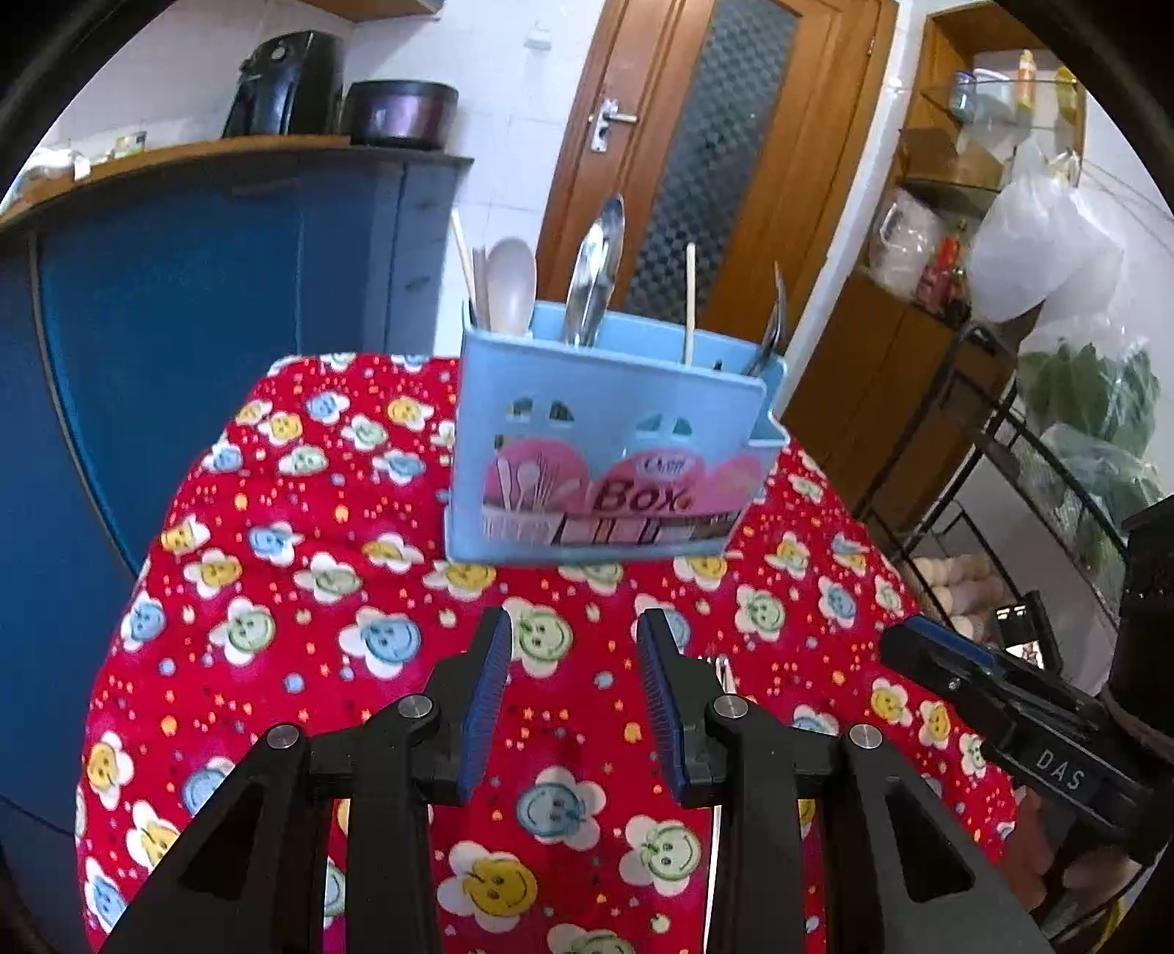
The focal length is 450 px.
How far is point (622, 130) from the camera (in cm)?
94.8
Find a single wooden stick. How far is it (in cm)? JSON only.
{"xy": [690, 304], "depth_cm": 23.6}
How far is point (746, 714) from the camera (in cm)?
7.4
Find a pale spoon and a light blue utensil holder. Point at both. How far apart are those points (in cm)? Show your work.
Pale spoon: at (511, 287), depth ≈ 20.1 cm
Light blue utensil holder: at (602, 456), depth ≈ 21.0 cm
Difference in the image plane ≈ 9.3 cm
Depth difference = 21.0 − 20.1 = 0.9 cm
Straight-line distance = √(difference in the image plane² + depth difference²) = √(9.3² + 0.9²) = 9.3 cm
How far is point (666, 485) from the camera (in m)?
0.231
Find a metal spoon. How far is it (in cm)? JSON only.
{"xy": [596, 271], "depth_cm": 20.8}
